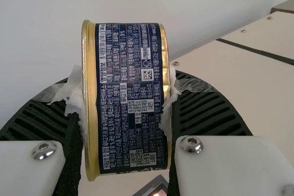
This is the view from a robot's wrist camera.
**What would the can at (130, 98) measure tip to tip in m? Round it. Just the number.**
0.08

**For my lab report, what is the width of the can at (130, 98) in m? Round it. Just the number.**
0.04

